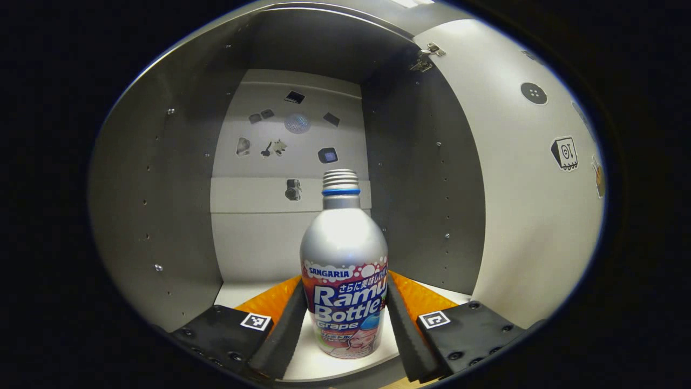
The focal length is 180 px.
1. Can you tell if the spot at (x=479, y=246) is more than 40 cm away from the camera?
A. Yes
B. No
B
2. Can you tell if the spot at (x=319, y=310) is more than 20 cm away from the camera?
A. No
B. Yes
A
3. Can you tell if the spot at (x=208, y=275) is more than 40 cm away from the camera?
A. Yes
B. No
B
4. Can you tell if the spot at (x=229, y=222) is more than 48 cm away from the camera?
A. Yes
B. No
B
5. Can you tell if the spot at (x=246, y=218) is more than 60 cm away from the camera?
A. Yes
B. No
B
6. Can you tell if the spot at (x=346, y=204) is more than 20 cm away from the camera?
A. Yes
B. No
B
